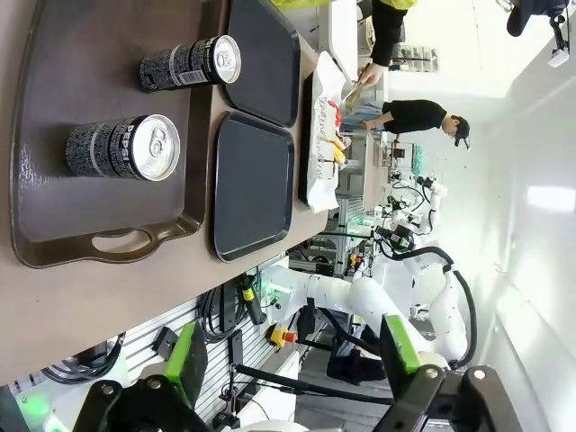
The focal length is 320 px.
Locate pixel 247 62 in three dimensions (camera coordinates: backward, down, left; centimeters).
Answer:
(-55.1, -32.0, 8.9)

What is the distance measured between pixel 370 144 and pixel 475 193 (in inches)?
103.98

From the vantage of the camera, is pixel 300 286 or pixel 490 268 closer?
pixel 300 286

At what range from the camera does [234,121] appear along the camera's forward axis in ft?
1.782

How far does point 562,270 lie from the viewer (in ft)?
9.034

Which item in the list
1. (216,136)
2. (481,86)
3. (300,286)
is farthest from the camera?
(481,86)

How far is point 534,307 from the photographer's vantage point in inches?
123.69

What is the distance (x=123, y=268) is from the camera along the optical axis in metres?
0.351

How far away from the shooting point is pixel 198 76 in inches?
11.64

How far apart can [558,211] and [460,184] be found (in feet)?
5.615

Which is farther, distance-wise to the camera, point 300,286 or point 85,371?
point 300,286

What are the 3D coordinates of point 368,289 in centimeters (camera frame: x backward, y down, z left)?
(-101.6, 18.2, -23.8)

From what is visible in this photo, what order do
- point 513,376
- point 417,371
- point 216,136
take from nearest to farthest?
1. point 417,371
2. point 216,136
3. point 513,376

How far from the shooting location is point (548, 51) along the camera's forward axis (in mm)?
2961

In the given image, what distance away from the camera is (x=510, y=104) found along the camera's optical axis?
3.969 metres

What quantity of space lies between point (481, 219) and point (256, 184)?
190.10 inches

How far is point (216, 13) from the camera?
0.397m

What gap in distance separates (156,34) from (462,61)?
5.110 m

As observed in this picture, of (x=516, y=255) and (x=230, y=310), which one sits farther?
(x=516, y=255)

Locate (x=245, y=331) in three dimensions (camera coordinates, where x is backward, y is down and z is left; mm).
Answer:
(-1022, 323, 161)

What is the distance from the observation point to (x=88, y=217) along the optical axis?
0.292 metres

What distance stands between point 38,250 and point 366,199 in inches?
110.11

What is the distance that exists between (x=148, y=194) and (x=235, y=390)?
809 mm
